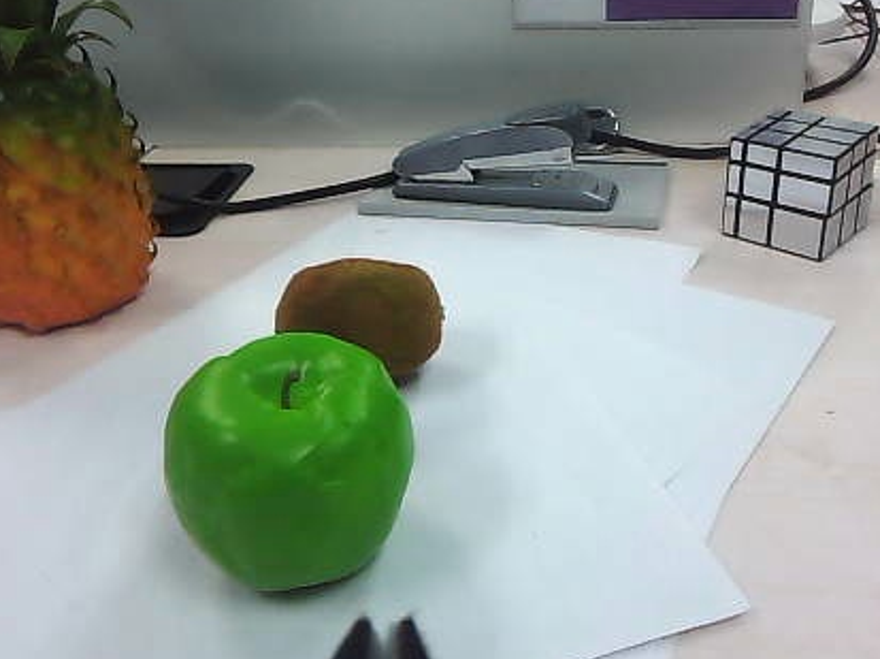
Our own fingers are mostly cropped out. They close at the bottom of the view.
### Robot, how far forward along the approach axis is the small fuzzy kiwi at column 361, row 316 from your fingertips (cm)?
25.7cm

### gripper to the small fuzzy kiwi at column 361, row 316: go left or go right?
left

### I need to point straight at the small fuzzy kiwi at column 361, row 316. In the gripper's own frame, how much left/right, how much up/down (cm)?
left: 4.1cm and down: 14.4cm

